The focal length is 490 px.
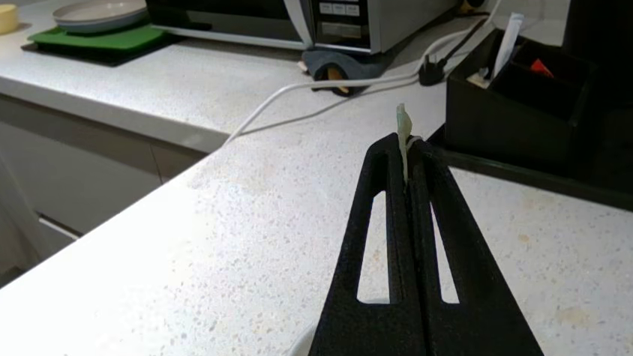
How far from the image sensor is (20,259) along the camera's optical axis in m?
1.565

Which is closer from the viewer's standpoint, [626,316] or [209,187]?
[626,316]

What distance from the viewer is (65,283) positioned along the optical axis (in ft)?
1.336

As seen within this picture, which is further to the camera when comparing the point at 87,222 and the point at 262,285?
the point at 87,222

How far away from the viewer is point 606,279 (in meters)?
0.334

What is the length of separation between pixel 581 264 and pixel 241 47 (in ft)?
2.266

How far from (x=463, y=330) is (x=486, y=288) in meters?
0.013

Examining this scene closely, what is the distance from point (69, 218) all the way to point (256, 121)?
0.710 meters

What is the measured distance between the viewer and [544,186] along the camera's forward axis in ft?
1.406

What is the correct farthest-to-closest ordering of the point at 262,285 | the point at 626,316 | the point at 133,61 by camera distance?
the point at 133,61, the point at 262,285, the point at 626,316

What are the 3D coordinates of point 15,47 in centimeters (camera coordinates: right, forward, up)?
(-60.8, 104.3, 26.5)

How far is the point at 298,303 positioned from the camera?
14.00 inches

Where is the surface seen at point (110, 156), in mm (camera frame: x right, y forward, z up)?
(-346, 859, 37)

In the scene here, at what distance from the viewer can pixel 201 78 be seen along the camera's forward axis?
77.2 centimetres

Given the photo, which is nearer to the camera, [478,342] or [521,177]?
[478,342]

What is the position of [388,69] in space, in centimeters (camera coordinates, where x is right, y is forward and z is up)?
(10.6, 70.9, 15.9)

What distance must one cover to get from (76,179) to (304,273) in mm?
772

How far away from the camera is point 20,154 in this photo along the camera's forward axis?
1.107m

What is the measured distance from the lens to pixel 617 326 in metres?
0.301

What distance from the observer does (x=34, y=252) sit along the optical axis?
1.438 metres

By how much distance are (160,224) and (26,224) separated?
1.079 meters

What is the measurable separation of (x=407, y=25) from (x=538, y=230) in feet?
1.511

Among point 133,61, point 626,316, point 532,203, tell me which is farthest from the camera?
point 133,61
